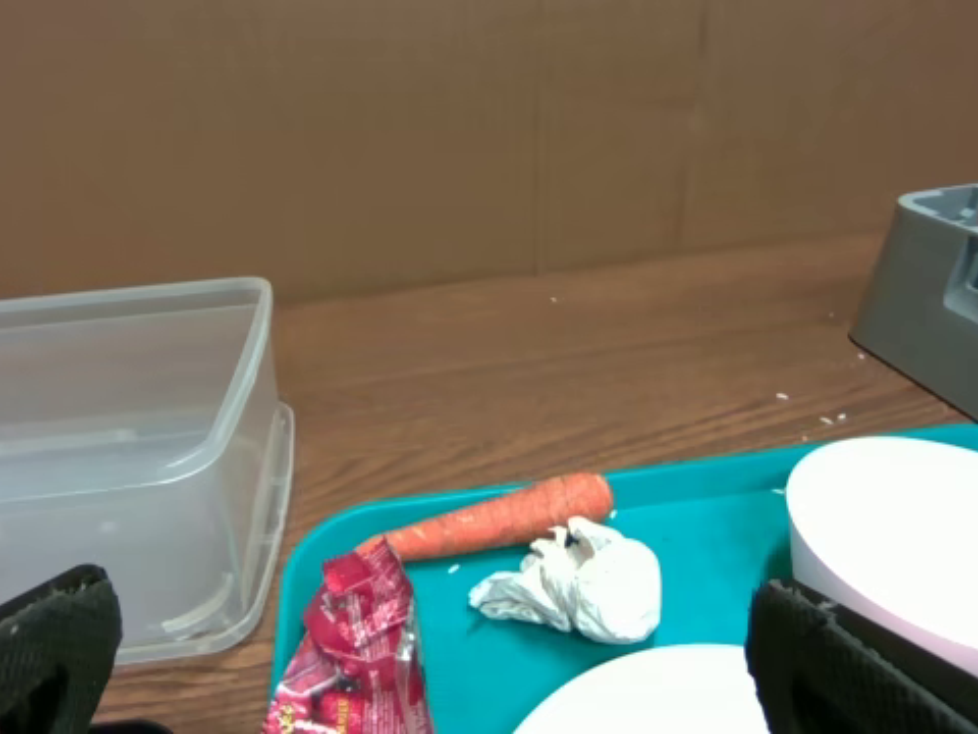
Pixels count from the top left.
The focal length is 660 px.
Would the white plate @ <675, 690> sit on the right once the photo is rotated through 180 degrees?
No
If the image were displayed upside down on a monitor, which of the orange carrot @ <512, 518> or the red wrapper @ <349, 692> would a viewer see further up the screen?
The red wrapper
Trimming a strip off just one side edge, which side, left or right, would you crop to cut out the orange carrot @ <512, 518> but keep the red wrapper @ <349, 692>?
Right
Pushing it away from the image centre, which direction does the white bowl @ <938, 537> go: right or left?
Right
